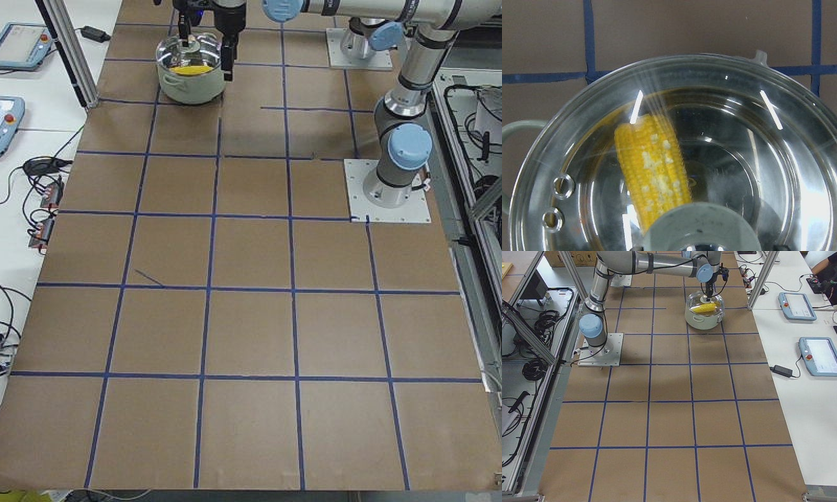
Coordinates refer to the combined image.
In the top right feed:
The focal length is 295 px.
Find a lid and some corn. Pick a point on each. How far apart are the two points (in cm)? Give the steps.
Lid: pixel (786, 165), depth: about 23.3 cm
Corn: pixel (651, 165), depth: about 23.1 cm
Difference in the image plane: about 10.6 cm
Depth difference = 23.3 - 23.1 = 0.2 cm
Distance = sqrt(difference in the image plane^2 + depth difference^2) = sqrt(10.6^2 + 0.2^2) = 10.6 cm
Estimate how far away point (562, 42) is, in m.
0.306
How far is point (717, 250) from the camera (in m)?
0.143
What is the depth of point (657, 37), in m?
0.308
